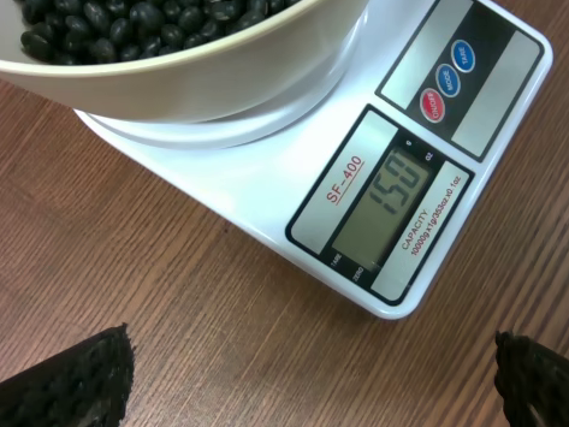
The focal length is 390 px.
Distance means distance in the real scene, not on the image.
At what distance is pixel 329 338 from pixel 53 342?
12.2cm

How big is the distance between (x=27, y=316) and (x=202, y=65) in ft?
0.52

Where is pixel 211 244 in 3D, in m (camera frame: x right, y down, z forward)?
(-0.033, 0.014, 0.184)

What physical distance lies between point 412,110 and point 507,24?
6.4 centimetres

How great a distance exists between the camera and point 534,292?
165 millimetres

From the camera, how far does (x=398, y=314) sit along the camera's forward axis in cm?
15.3

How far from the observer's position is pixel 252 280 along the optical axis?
17.9cm

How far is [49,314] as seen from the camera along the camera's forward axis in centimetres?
18.5

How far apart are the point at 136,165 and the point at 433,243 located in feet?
0.47

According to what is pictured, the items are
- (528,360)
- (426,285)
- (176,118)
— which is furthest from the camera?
(426,285)

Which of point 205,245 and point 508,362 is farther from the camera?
point 205,245

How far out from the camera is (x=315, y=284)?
175 millimetres

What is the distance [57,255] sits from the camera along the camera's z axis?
7.50 inches

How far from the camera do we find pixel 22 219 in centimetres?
19.6

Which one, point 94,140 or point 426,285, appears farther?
point 94,140

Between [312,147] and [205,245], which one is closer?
[312,147]

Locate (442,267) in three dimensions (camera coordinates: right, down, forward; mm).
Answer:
(72, 25, 171)

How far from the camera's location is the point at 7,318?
187 millimetres

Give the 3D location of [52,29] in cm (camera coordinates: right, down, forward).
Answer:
(-8.3, -6.6, 14.9)

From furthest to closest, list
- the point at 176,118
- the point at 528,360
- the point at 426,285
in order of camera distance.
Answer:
the point at 426,285 > the point at 176,118 > the point at 528,360

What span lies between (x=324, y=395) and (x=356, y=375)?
0.02 metres

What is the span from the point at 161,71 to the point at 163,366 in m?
0.13

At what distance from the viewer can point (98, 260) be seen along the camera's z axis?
18.8cm
